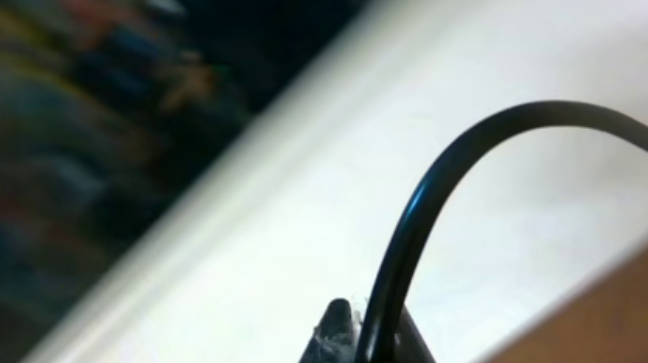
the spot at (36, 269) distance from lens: 1.27 metres
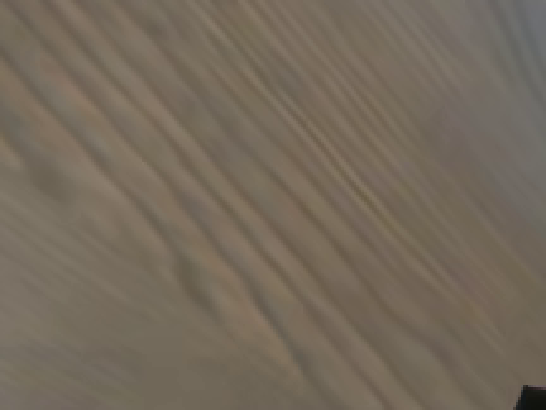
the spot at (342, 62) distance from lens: 0.37 metres
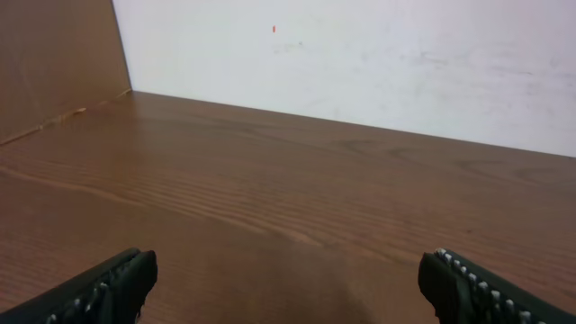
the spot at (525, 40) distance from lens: 0.47 metres
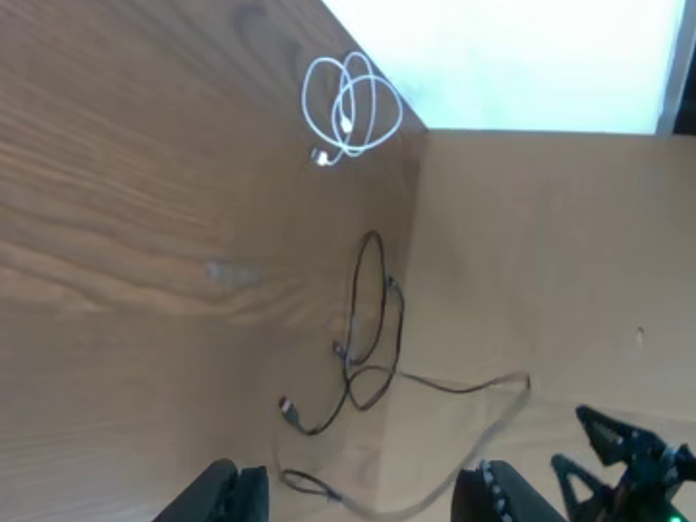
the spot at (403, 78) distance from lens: 0.86 metres
